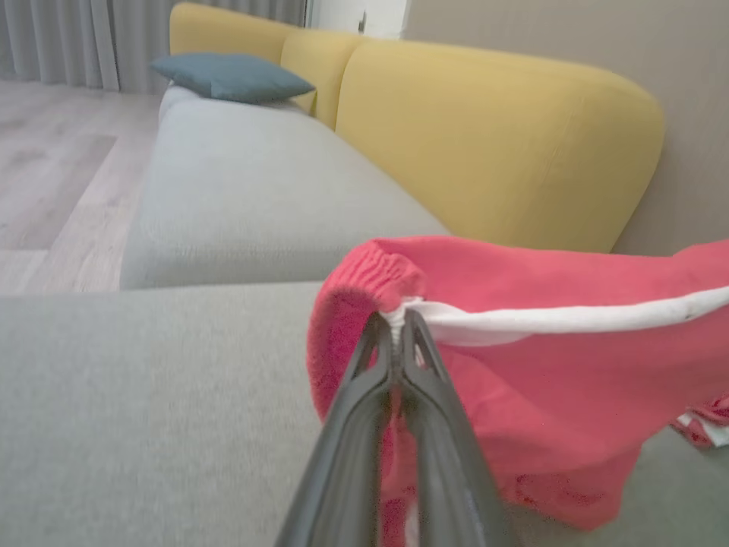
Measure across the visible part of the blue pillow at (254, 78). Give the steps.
Physical size ≈ 57.2 cm
Edges: (160, 73), (307, 82)
Apparent size = √((307 − 160)² + (82 − 73)²) = 147 px
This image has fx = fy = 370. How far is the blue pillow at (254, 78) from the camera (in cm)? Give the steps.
Depth = focal length × physical size ÷ apparent size = 370 × 57.2 ÷ 147 = 144.0 cm
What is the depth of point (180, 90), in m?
1.46
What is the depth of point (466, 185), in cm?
77.1
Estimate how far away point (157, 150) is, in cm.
81.4
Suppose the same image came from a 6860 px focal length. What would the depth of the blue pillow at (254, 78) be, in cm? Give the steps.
Depth = focal length × physical size ÷ apparent size = 6860 × 57.2 ÷ 147 = 2669.3 cm
